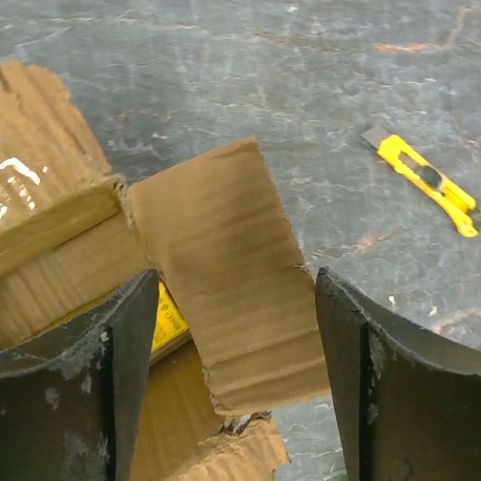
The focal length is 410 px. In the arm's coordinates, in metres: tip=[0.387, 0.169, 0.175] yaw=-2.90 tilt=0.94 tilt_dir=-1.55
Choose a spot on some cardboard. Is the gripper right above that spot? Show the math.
Cardboard: pixel (8, 170)
Spot straight below the gripper: (225, 276)
Error right in the image ≈ -0.078 m
Error up in the image ≈ 0.041 m
Image right, in the arm's axes = (cos(yaw), sin(yaw)) = (cos(-2.90), sin(-2.90)) = (-0.971, -0.239)
Image up, in the arm's axes = (-sin(yaw), cos(yaw)) = (0.239, -0.971)
Move = error right × image right + error up × image up = -0.078 × (-0.971, -0.239) + 0.041 × (0.239, -0.971) = (0.086, -0.021) m
Target = tip + move = (0.387, 0.169) + (0.086, -0.021) = (0.473, 0.148) m
Length of the move = √(0.086² + (-0.021)²) = 0.089 m
Lined up (within 0.02 m)? 0.089 ≥ 0.02, so no
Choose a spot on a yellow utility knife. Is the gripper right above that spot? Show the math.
Yellow utility knife: pixel (408, 163)
Spot straight below the gripper: (225, 276)
Error right in the image ≈ 0.198 m
Error up in the image ≈ 0.079 m
Image right, in the arm's axes = (cos(yaw), sin(yaw)) = (cos(-2.90), sin(-2.90)) = (-0.971, -0.239)
Image up, in the arm's axes = (-sin(yaw), cos(yaw)) = (0.239, -0.971)
Move = error right × image right + error up × image up = 0.198 × (-0.971, -0.239) + 0.079 × (0.239, -0.971) = (-0.173, -0.124) m
Target = tip + move = (0.387, 0.169) + (-0.173, -0.124) = (0.214, 0.045) m
Length of the move = √((-0.173)² + (-0.124)²) = 0.213 m
Lined up (within 0.02 m)? 0.213 ≥ 0.02, so no
